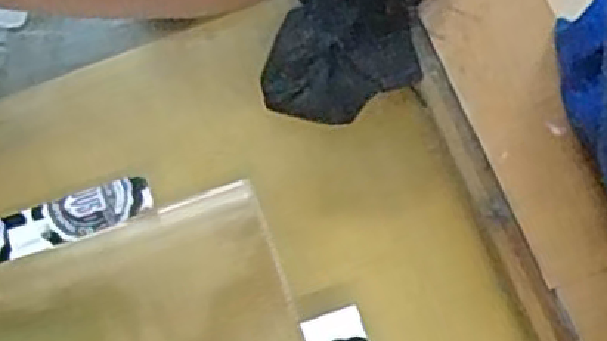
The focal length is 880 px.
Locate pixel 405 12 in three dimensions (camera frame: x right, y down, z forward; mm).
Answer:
(61, -94, 527)

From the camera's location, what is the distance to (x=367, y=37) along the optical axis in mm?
521

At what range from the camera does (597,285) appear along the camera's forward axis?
48.3cm

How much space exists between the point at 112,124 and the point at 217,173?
0.075 meters

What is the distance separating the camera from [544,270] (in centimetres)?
48.7

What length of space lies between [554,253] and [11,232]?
0.304 metres

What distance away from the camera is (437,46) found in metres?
0.534

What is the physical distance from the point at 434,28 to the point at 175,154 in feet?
0.589

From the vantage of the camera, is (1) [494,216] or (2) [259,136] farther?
(2) [259,136]

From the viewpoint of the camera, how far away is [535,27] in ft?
1.764

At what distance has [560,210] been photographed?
0.499 m

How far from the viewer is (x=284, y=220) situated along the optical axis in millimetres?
542

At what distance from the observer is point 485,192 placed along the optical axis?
50.5cm

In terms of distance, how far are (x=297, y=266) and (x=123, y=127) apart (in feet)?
0.470

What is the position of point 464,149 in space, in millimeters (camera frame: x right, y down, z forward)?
(93, -12, 512)

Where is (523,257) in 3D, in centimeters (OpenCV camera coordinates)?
(12.2, 4.8, 49.1)

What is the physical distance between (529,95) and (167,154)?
0.225 meters

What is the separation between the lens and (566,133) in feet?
1.682

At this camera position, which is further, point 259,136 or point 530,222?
point 259,136

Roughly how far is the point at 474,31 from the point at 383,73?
66 millimetres

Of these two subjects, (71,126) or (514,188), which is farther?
(71,126)
